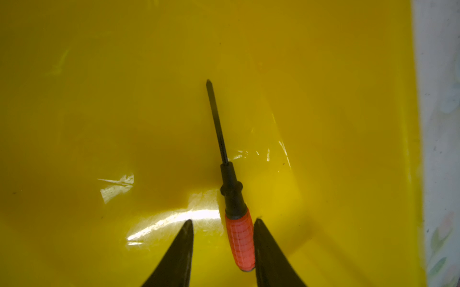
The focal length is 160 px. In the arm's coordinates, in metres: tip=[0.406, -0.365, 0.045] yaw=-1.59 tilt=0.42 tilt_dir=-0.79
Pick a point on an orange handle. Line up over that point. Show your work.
Orange handle: pixel (240, 241)
Going straight down, the gripper lands at: (213, 208)
Offset right in the picture: about 0.012 m
Offset up in the picture: about -0.013 m
Picture right, in the arm's axes = (cos(yaw), sin(yaw)) = (cos(-1.59), sin(-1.59)) = (-0.019, -1.000)
Picture up, in the arm's axes = (-sin(yaw), cos(yaw)) = (1.000, -0.019)
Move = offset right * picture right + offset up * picture up = 0.012 * (-0.019, -1.000) + (-0.013) * (1.000, -0.019) = (-0.013, -0.012) m
Goal = tip + move = (0.406, -0.365) + (-0.013, -0.012) = (0.393, -0.377) m
Length of the move = sqrt((-0.013)^2 + (-0.012)^2) = 0.018 m
Lined up before the move (within 0.02 m)? 0.018 < 0.02, so yes
